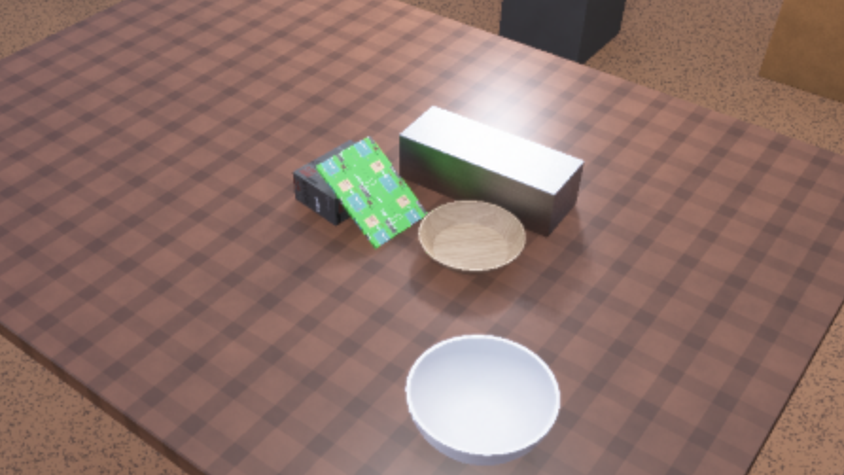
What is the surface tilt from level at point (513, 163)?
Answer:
Roughly 0 degrees
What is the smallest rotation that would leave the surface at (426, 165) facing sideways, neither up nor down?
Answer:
Roughly 0 degrees
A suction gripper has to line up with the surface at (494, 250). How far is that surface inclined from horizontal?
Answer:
Roughly 1 degree
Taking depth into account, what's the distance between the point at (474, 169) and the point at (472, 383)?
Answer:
Roughly 11.0 inches
